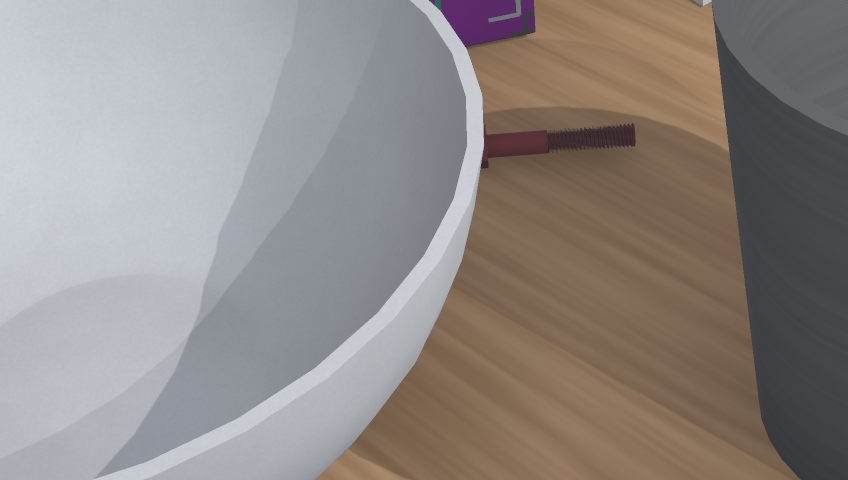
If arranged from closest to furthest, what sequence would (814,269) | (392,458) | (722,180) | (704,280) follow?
(814,269) → (392,458) → (704,280) → (722,180)

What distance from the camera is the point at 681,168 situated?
13.77 inches

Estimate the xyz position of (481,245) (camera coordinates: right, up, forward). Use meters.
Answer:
(0.013, -0.001, 0.337)

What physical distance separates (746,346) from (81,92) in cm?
16.4

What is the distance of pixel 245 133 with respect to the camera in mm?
336

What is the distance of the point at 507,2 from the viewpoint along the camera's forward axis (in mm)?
385

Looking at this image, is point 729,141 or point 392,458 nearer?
point 729,141

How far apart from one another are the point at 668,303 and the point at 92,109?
14.2 centimetres

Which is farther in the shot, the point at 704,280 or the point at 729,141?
the point at 704,280

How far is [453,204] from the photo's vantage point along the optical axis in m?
0.244

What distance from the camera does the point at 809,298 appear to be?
236 mm

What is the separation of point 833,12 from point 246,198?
0.139m

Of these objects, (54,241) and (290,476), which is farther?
(54,241)

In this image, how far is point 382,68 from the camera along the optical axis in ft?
1.011

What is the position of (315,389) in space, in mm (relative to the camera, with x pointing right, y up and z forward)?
(-16, -22, 217)

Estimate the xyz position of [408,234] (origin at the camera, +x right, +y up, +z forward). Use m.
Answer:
(-0.003, 0.001, 0.296)

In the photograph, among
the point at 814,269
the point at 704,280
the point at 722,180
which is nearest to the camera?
the point at 814,269

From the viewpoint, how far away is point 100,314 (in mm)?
326

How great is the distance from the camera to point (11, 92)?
1.113 ft

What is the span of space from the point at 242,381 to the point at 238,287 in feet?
0.092

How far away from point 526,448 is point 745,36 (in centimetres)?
9.5

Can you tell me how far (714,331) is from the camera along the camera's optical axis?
0.310 meters

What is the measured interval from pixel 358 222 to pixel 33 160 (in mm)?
84
